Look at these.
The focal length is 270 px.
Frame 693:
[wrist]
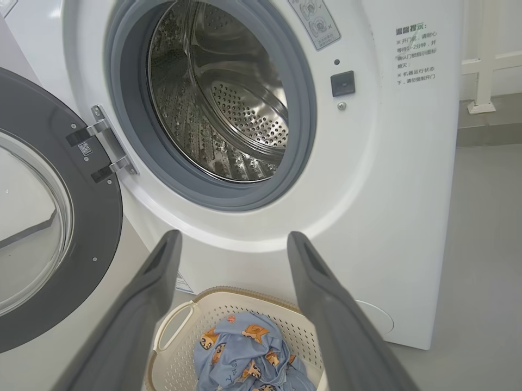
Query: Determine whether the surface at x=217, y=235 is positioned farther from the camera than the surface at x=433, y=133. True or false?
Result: True.
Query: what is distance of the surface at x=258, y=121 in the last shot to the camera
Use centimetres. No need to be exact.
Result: 67 centimetres.
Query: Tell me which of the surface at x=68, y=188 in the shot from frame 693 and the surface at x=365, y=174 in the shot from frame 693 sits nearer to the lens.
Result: The surface at x=365, y=174 in the shot from frame 693.
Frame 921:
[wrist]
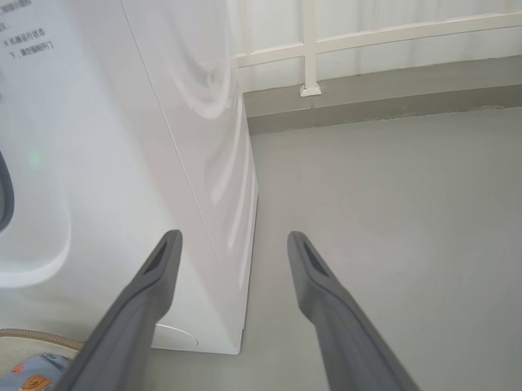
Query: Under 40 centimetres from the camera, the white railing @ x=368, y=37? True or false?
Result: False.
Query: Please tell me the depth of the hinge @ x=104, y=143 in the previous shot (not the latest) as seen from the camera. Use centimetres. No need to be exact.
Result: 44 centimetres.
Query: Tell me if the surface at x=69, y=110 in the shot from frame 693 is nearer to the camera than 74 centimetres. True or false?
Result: True.
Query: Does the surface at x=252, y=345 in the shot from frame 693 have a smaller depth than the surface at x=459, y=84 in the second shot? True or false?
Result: True.
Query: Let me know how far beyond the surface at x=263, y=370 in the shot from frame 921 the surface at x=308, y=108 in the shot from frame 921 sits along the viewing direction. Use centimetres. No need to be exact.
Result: 49 centimetres.
